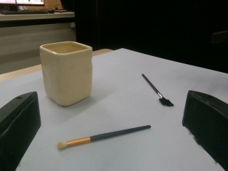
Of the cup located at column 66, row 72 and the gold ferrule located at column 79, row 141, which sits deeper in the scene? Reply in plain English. The cup sits farther back.
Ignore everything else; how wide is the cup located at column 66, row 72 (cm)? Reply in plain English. Around 9.8 cm, I'd say.
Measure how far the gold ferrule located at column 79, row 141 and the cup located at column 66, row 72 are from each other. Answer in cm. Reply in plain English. Somewhere around 11.7 cm.
